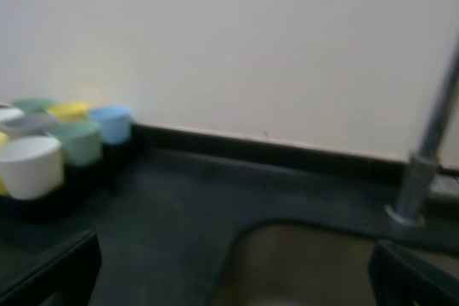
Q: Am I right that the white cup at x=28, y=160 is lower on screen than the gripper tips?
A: no
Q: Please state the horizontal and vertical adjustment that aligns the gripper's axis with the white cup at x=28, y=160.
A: left: 26 centimeters, then down: 9 centimeters
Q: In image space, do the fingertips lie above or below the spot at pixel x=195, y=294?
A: above
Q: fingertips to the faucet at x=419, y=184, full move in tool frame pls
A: right: 23 centimeters, then down: 13 centimeters, then forward: 23 centimeters
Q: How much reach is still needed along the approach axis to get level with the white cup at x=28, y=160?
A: 21 centimeters
